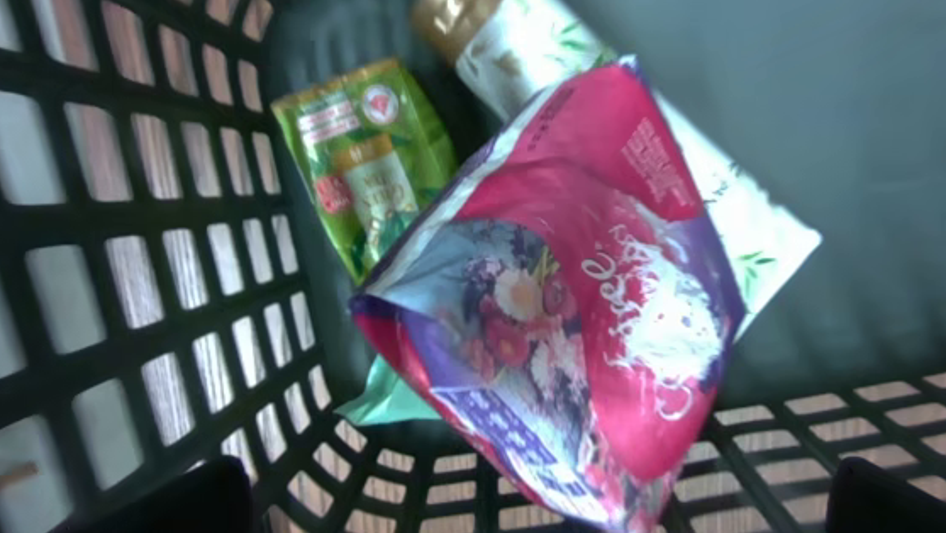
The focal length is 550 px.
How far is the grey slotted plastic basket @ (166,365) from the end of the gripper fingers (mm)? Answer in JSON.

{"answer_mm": 126}

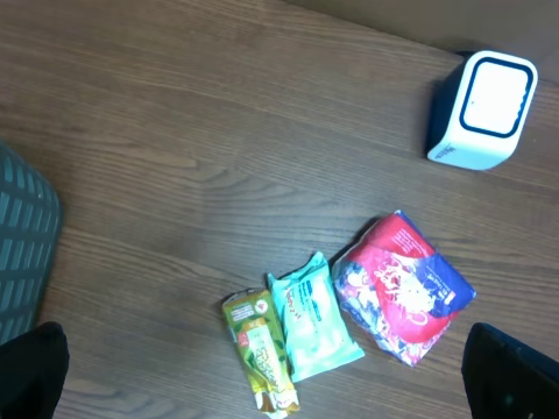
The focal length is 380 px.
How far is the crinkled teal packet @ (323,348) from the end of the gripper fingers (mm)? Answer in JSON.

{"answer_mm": 365}

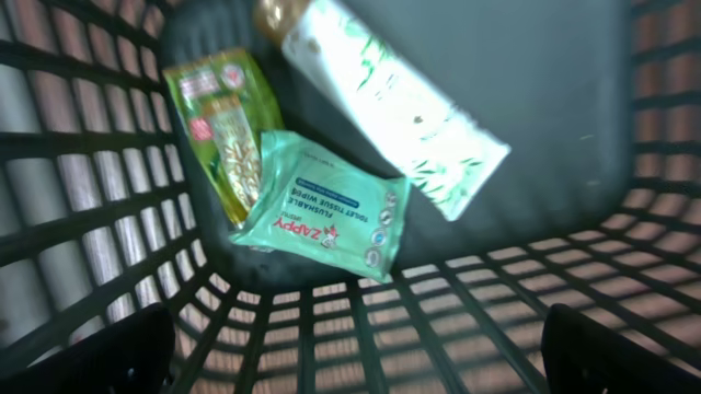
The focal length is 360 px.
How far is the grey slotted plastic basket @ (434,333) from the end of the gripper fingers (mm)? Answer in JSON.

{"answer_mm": 134}

